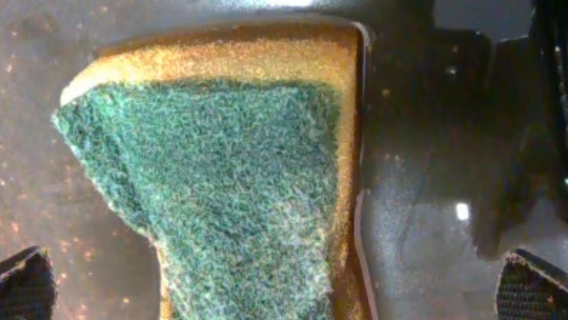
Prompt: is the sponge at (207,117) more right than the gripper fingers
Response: no

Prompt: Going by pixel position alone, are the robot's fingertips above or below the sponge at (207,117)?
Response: below

